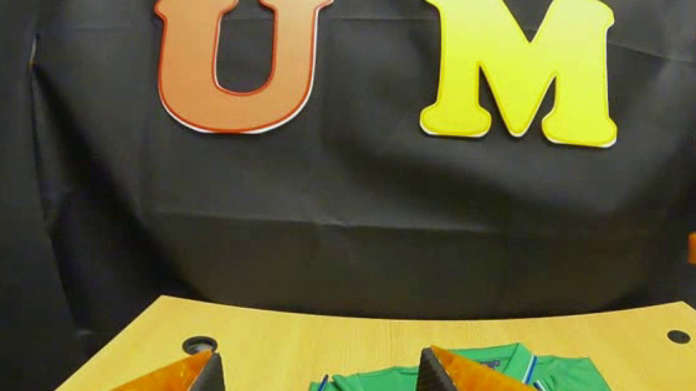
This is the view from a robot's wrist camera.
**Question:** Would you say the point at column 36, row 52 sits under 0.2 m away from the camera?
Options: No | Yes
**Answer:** No

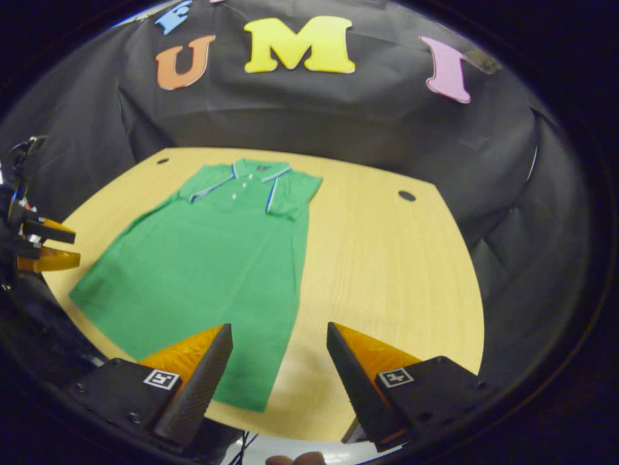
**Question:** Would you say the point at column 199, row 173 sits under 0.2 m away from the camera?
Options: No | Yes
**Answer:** No

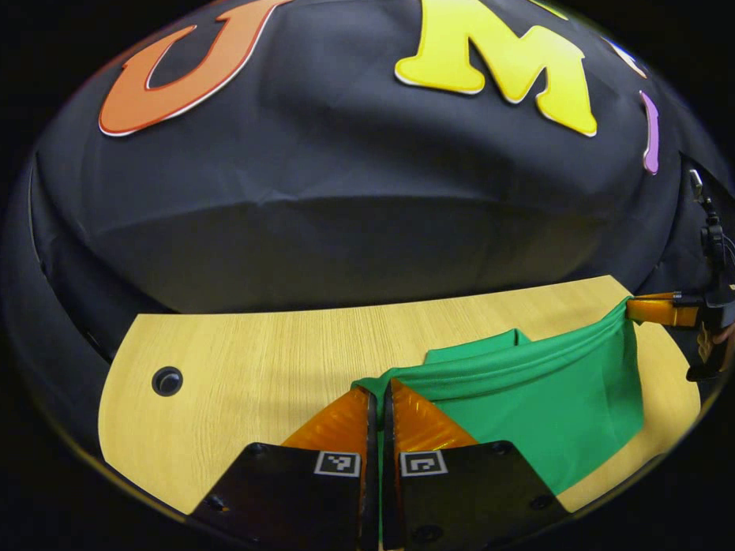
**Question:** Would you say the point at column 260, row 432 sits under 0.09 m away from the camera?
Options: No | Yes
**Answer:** No

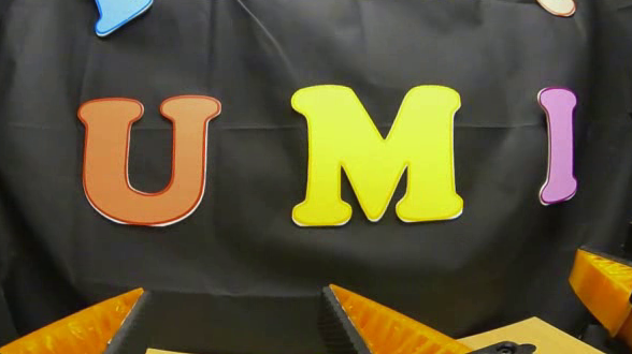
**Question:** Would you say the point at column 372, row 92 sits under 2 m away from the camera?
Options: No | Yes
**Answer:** Yes

